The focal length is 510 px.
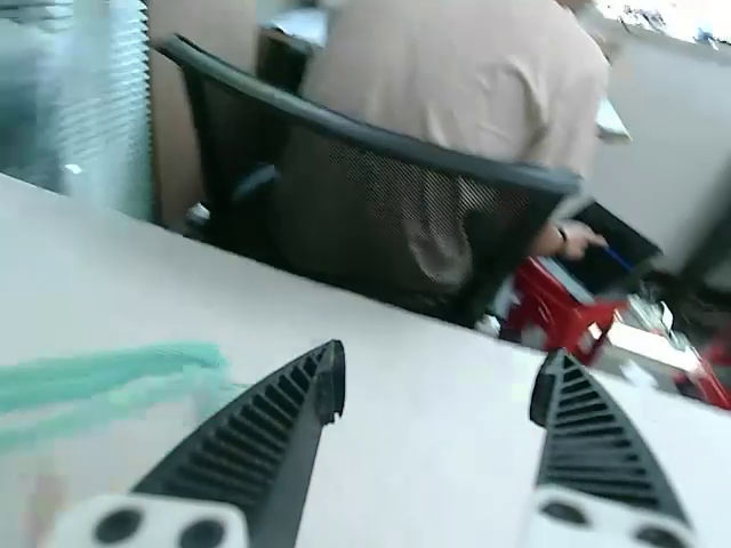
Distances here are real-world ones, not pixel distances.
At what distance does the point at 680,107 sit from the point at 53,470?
2.149 metres

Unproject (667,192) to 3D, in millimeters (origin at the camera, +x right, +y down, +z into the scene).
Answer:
(1134, -321, 2018)

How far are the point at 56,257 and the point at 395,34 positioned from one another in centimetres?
42.6

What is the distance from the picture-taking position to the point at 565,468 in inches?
3.54

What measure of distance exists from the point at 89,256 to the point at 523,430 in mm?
450

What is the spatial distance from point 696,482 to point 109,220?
2.114ft

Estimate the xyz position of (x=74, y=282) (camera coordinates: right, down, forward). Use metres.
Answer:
(-0.280, 0.007, 0.481)

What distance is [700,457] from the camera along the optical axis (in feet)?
1.652

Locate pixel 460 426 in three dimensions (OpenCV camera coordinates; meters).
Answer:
(0.074, 0.135, 0.457)

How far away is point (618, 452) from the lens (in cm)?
9.2

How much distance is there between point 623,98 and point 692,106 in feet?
0.824

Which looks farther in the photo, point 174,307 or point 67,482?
point 174,307

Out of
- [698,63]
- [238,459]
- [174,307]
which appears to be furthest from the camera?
[698,63]

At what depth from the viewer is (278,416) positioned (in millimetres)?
100

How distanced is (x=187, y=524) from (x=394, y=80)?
0.572 metres

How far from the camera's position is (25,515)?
0.316 metres

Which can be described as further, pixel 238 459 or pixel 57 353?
pixel 57 353

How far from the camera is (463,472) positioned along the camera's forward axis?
1.374ft

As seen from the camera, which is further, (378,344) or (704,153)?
(704,153)

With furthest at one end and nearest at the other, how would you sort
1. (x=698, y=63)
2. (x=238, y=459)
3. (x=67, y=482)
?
(x=698, y=63) > (x=67, y=482) > (x=238, y=459)

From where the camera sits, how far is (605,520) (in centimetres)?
7.9

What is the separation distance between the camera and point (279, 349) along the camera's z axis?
18.72 inches

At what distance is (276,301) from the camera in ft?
1.730
